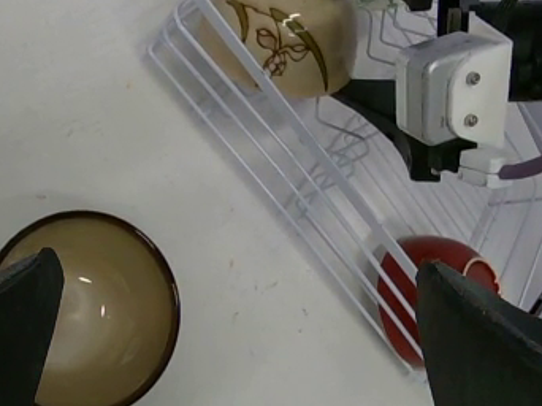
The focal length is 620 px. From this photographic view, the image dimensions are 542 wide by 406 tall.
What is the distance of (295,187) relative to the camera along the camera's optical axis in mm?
524

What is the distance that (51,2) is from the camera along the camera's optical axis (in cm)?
42.4

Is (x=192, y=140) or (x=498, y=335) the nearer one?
(x=498, y=335)

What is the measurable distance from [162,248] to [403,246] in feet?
0.711

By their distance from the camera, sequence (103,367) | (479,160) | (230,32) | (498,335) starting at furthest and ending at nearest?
1. (230,32)
2. (103,367)
3. (479,160)
4. (498,335)

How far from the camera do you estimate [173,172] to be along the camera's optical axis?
45.6 cm

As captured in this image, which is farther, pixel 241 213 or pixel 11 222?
pixel 241 213

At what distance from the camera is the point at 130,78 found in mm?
451

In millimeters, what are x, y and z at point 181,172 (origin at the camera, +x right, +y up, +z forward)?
(-66, 23, 460)

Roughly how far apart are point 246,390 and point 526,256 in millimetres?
428

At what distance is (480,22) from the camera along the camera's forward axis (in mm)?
296

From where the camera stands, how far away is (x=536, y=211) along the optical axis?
0.766 metres

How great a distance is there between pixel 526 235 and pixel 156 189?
0.490m

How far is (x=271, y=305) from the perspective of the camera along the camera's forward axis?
485 mm

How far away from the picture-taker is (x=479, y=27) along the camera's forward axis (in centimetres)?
29.4

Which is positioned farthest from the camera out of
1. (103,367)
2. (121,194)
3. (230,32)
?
(121,194)

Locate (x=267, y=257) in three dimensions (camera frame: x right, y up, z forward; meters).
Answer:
(-0.003, -0.043, 0.493)

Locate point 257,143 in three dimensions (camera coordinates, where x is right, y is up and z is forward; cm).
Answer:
(-1.1, 4.9, 50.9)

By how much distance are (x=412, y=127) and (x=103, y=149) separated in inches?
8.86

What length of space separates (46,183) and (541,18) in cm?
30.7

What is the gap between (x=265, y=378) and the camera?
468 mm

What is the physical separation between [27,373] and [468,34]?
0.247m
